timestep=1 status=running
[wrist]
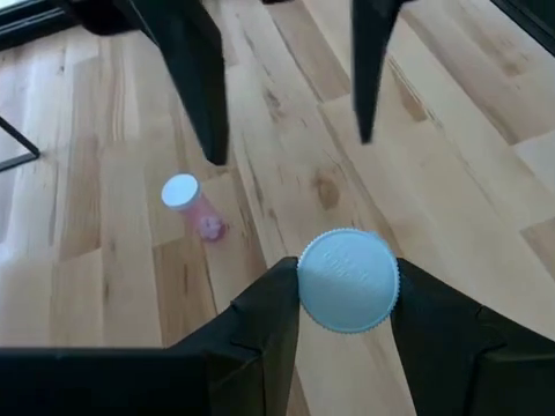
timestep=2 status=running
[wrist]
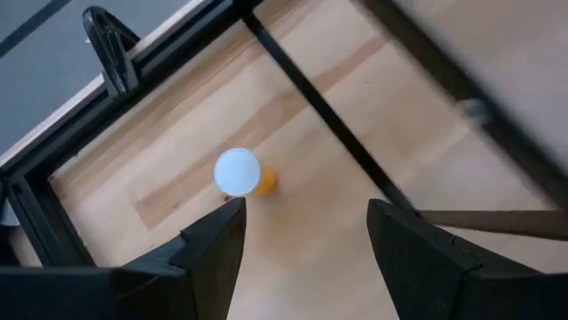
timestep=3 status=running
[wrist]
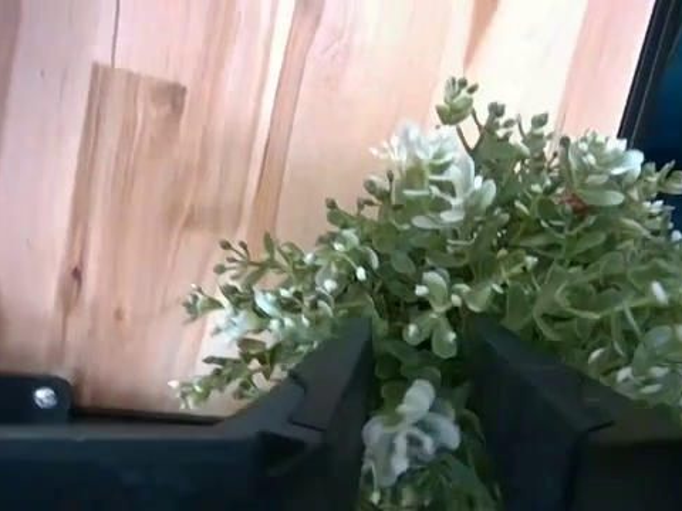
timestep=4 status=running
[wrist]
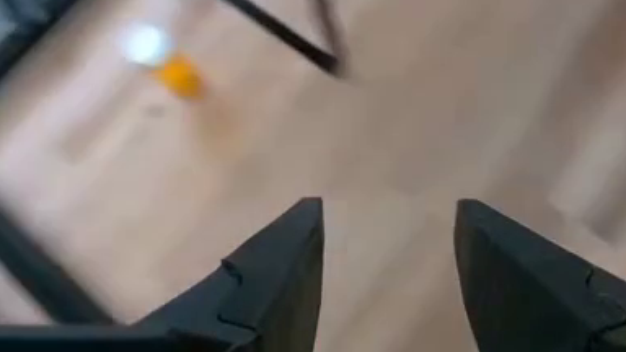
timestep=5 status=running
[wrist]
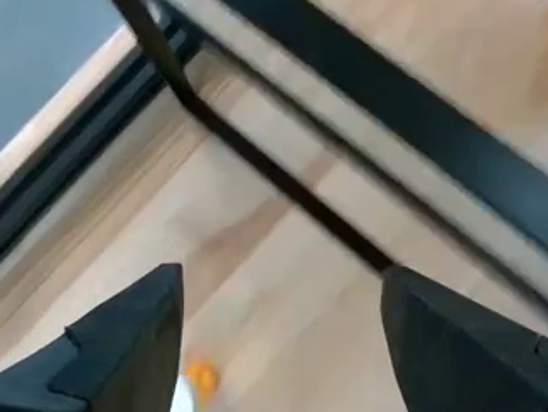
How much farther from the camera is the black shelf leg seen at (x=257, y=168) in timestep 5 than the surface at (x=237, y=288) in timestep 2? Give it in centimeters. 6.8 cm.
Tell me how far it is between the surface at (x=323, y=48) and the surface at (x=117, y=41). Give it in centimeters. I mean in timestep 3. 10.6 cm.
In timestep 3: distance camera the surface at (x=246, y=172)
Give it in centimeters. 27.0 cm.
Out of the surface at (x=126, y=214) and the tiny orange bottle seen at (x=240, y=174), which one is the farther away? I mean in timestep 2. The surface at (x=126, y=214).
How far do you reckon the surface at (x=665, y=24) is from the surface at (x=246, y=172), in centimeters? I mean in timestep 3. 30.6 cm.
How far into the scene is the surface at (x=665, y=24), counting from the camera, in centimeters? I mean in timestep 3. 30.1 cm.
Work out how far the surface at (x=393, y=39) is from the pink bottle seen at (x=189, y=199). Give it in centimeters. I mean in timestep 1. 28.6 cm.
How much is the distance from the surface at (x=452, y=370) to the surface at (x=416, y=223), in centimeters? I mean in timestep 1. 22.5 cm.
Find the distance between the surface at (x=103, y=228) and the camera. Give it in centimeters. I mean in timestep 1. 34.7 cm.
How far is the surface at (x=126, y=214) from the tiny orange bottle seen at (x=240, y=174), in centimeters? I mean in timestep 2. 13.5 cm.
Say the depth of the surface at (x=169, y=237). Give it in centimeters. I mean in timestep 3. 27.0 cm.
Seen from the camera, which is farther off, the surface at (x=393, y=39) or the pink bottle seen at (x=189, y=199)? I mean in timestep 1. The surface at (x=393, y=39).
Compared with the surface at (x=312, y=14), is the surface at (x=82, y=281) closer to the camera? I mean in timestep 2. Yes.
